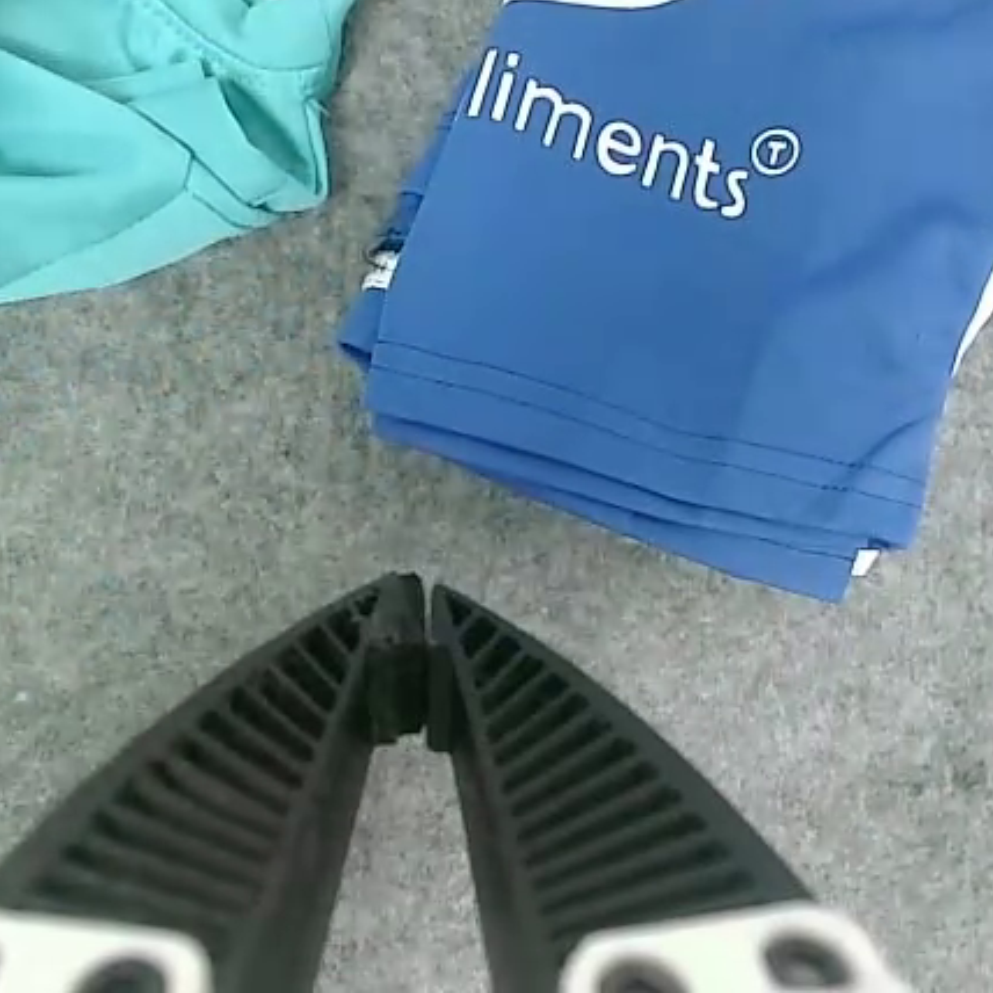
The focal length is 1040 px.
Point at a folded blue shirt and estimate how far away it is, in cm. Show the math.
Location: (750, 274)
Edge pixels: (458, 100), (975, 335)
Span in the image = √((975 − 458)² + (335 − 100)²) = 568 px
Actual span ≈ 14.4 cm
Depth = focal length × actual span / span in the image = 1040 × 14.4 / 568 = 26.4 cm
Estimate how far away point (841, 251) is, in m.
0.267
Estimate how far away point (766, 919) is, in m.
0.076
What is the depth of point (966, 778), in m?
0.335
